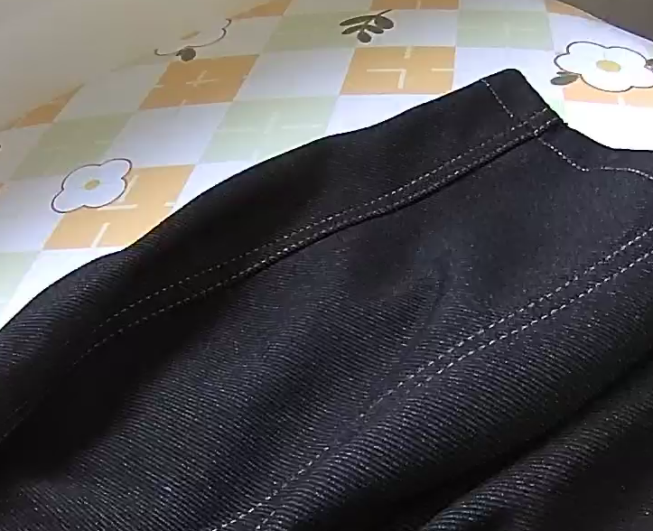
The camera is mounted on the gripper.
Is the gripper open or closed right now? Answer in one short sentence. I can't tell, because no gripper is visible in this photo.
Give me the depth of the checked table near (93, 107). (Unit: inches) Reply in plain English. 13.6 inches from the camera.
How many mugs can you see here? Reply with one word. Zero
Is pixel (321, 10) nearer to the point the photo was taken from than pixel (573, 365)? (Y/N) N.
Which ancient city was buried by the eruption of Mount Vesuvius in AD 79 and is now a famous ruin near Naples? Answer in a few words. Pompeii
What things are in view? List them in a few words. Dark stitched garment, checked floral tablecloth
Looking at this photo, what's the depth of pixel (299, 56) (inches)? Reply in plain English. Somewhere near 13.7 inches.
